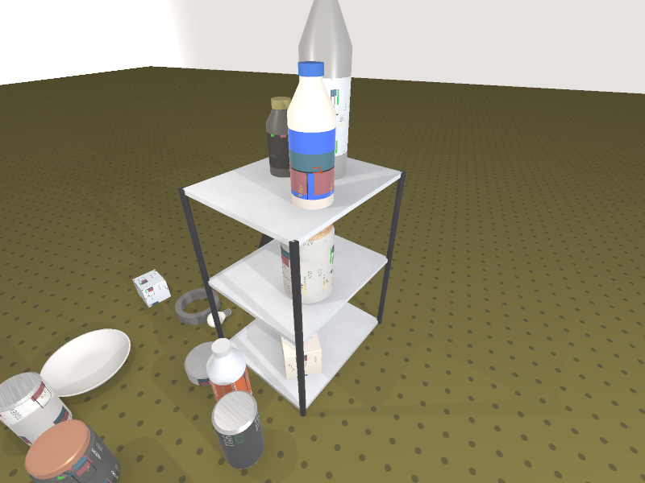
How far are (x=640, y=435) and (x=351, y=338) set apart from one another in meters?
0.53

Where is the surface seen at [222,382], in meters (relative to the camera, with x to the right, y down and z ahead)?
(-0.167, 0.235, 0.527)

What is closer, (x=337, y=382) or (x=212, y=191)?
(x=212, y=191)

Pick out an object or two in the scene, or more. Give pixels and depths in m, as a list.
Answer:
- jar [71, 456]: 0.414 m
- box [151, 287]: 0.784 m
- bottle [311, 139]: 0.382 m

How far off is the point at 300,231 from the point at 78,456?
0.42m

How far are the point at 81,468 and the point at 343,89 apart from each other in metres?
0.63

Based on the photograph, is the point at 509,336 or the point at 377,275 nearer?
the point at 509,336

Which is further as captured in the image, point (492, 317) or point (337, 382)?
point (492, 317)

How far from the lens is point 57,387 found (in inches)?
23.97

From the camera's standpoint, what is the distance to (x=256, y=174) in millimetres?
539

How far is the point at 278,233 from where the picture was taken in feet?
1.27

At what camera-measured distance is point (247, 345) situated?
2.291 ft

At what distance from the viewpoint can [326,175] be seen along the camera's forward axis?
0.42 metres

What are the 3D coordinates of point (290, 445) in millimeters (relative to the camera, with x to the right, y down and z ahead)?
(-54, 349, 541)

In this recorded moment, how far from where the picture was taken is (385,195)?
52.86 inches

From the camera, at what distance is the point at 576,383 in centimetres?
63.9

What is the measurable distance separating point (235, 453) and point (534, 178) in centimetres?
165.0

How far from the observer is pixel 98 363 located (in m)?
0.67
